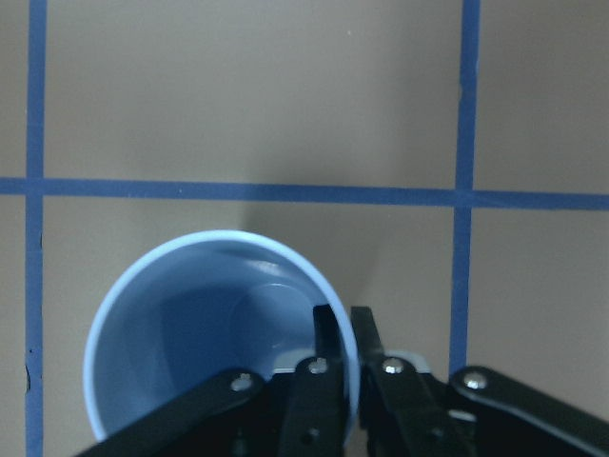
### Between the spot at pixel 492,327 and the cup at pixel 191,325, what's closest to the camera?
The cup at pixel 191,325.

### Between the spot at pixel 399,408 and the spot at pixel 504,87, what's closest to the camera?
The spot at pixel 399,408.

### Between the spot at pixel 198,399 and the spot at pixel 160,138, what's closest to the camera?
The spot at pixel 198,399.

### What's the camera's distance to the spot at pixel 188,62, in cm?
About 24.2 centimeters.

### Between the spot at pixel 160,138 and the cup at pixel 191,325, how far is it, in cm?
About 10.9 centimeters.

